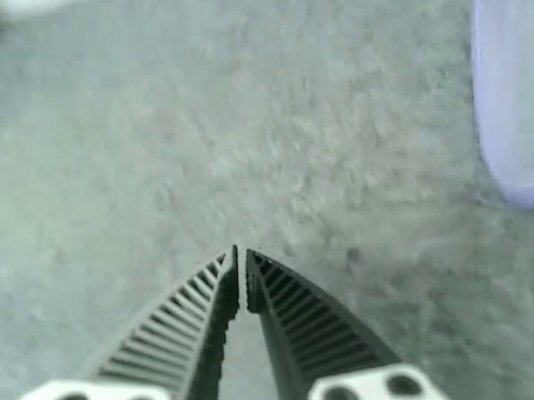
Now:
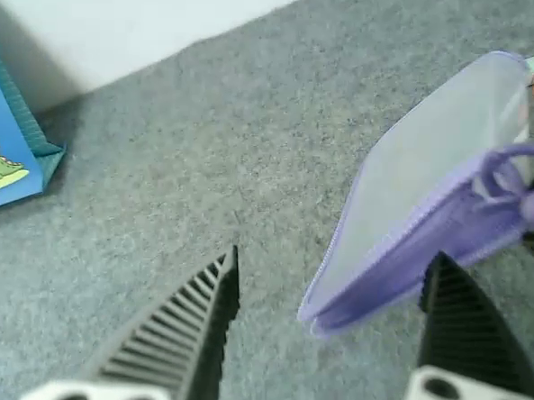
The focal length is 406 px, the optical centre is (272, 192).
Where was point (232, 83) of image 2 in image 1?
[195, 23]
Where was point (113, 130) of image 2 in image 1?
[30, 72]
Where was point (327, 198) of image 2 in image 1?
[306, 185]
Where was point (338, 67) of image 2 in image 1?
[338, 10]
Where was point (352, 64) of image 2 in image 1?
[358, 8]
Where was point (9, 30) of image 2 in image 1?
out of view
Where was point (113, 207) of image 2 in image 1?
[4, 173]
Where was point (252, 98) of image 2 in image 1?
[218, 43]
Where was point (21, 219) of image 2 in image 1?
out of view
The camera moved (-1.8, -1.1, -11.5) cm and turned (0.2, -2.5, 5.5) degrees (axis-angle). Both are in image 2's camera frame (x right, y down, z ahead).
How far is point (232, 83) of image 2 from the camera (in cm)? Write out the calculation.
In image 1: (195, 23)
Lens distortion: small
Without the rotation = (195, 23) rotated by (-0.2, 2.5, -5.5) degrees = (198, 33)
Shift in y = 33 - 83 = -50 px
Pixels from centre = 33 - 192 = -159 px
Depth = (focal length · move down - pixels from centre · move ahead) / shift = (406 · (-1.1) - (-159) · (-11.5)) / (-50) = (-446.6 - 1828.5) / (-50) = -2275.1 / (-50) = 45.5 cm
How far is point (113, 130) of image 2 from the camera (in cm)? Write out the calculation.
In image 1: (30, 72)
Lens distortion: small
Without the rotation = (30, 72) rotated by (-0.2, 2.5, -5.5) degrees = (44, 99)
Shift in x = 44 - 113 = -69 px
Pixels from centre = 44 - 272 = -228 px
Depth = (focal length · move right - pixels from centre · move ahead) / shift = (406 · (-1.8) - (-228) · (-11.5)) / (-69) = (-730.8 - 2622) / (-69) = -3352.8 / (-69) = 48.6 cm
